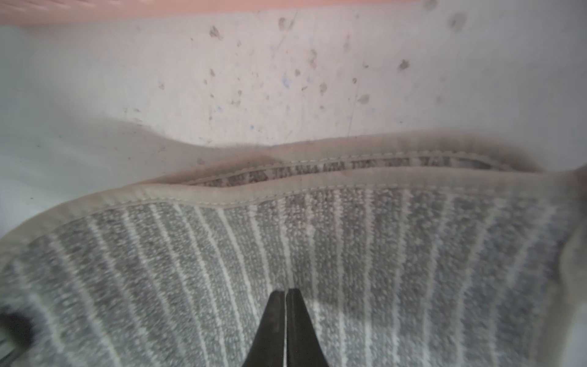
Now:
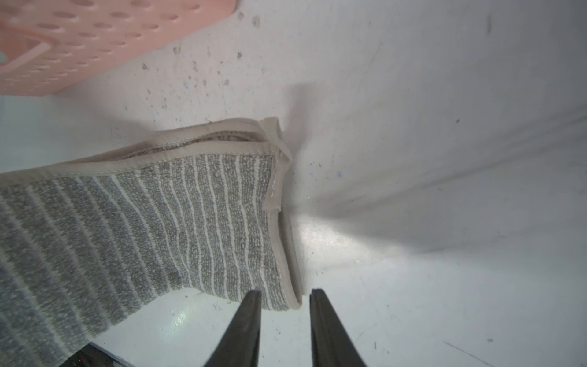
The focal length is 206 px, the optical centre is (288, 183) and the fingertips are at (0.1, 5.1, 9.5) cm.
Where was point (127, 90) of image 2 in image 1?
[169, 60]
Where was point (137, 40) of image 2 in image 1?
out of view
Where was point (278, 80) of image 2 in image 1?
[461, 122]
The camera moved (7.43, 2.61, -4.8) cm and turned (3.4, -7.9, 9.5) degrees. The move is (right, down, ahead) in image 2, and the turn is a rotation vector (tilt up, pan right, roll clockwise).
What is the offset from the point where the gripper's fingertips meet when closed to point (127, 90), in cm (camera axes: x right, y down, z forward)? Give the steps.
Same point in image 1: (169, 60)
Lens distortion: small
Corrected for the turn = (169, 60) rotated by (-3.4, 7.9, -9.5) degrees = (192, 101)
Parallax in x = 192 - 127 = 65 px
Pixels from centre = 192 - 288 = -96 px
Depth = (focal length * move right - pixels from centre * move ahead) / parallax = (206 * 7.43 - (-96) * (-4.8)) / 65 = (1530.58 - 460.8) / 65 = 1069.78 / 65 = 16.5 cm
Right of the camera ≈ -12.9 cm
Down from the camera ≈ -6.9 cm
From the fingertips = (right, down, depth) - fingertips = (-12.9, -6.9, 16.5) - (0.1, 5.1, 9.5) = (-13.0, -12.0, 7.0) cm
Would closing now pinch that exact spot? no
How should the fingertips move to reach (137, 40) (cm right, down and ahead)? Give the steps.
Same point in image 1: out of view, so can't triangulate
Depth ≈ 12.3 cm
Right of the camera ≈ -9.0 cm
Down from the camera ≈ -8.0 cm
From the fingertips = (right, down, depth) - fingertips = (-9.0, -8.0, 12.3) - (0.1, 5.1, 9.5) = (-9.1, -13.1, 2.8) cm
Would closing now pinch that exact spot? no
